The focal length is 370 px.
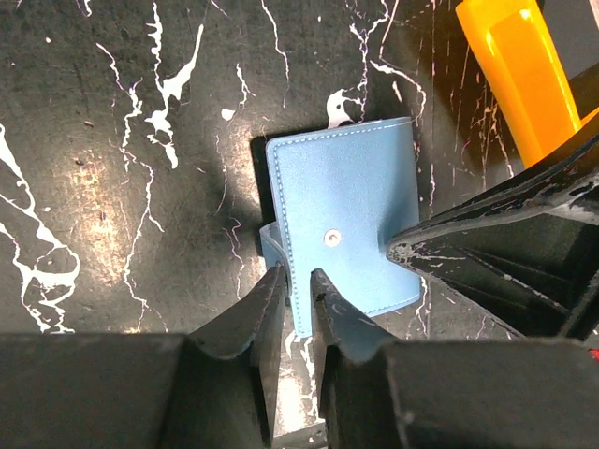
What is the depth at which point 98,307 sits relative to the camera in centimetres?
18.0

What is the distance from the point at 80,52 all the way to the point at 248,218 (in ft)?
0.336

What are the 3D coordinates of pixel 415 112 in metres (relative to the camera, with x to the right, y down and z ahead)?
(0.063, -0.064, 0.201)

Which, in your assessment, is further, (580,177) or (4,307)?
(4,307)

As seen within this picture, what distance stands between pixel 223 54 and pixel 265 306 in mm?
125

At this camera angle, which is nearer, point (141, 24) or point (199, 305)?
point (141, 24)

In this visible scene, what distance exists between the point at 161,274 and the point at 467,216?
146 millimetres

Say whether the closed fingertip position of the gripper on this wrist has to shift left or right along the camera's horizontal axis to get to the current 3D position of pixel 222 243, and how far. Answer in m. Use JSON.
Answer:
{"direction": "left", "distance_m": 0.039}

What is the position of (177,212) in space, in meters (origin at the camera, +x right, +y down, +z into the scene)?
(-0.061, -0.007, 0.179)

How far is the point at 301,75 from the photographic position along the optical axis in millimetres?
179

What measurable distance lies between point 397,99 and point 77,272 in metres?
0.185

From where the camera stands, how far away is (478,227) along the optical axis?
0.143 metres

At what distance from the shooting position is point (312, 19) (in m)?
0.174

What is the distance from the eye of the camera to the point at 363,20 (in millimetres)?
181

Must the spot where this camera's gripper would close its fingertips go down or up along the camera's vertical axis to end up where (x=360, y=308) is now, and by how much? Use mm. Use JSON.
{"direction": "down", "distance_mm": 24}

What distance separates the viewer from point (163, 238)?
180 mm

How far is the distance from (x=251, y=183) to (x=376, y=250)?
7.3 cm

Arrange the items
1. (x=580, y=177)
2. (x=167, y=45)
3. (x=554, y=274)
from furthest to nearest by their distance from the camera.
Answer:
(x=167, y=45) > (x=554, y=274) > (x=580, y=177)

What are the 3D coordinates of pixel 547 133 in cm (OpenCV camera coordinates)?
(12.6, -4.8, 18.4)

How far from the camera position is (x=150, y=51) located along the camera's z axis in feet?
0.521

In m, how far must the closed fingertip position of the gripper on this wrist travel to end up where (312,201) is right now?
0.039

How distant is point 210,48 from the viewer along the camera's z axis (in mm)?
165

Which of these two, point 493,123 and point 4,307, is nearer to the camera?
point 4,307

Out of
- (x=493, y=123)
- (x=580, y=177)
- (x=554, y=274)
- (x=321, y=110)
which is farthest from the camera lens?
(x=493, y=123)

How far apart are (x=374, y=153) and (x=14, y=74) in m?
0.158

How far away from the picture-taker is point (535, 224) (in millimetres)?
134

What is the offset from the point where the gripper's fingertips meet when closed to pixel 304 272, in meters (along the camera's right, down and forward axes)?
(0.004, 0.003, 0.031)
